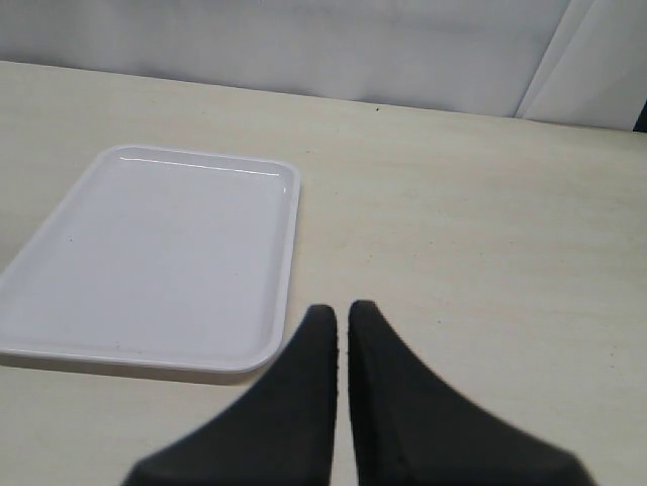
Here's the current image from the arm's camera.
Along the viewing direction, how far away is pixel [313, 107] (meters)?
0.653
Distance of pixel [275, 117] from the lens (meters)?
0.615
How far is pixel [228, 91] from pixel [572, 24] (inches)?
16.9
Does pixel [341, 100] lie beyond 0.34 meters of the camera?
yes
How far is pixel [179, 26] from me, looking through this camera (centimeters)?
62.8
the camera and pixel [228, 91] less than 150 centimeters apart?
yes
